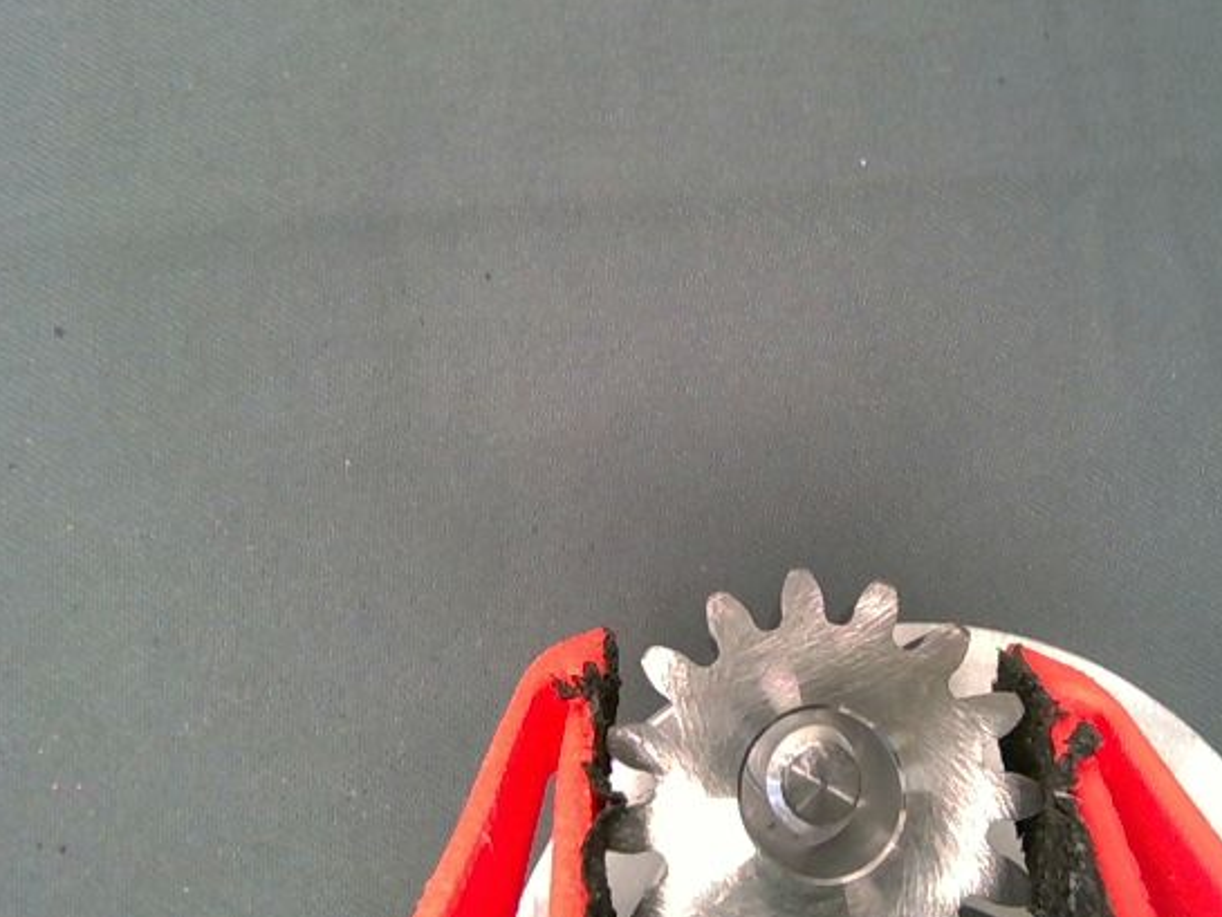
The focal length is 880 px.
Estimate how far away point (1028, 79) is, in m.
0.17
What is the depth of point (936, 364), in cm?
15.6
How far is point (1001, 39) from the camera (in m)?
0.17
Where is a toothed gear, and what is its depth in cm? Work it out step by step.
Pixel: (826, 864)
Opposite edges: (653, 779), (1016, 779)
Span in pixels = 1016 - 653 = 363 px
True span ≈ 3.4 cm
Distance from the camera = focal length × true span / span in pixels = 880 × 3.4 / 363 = 8.2 cm
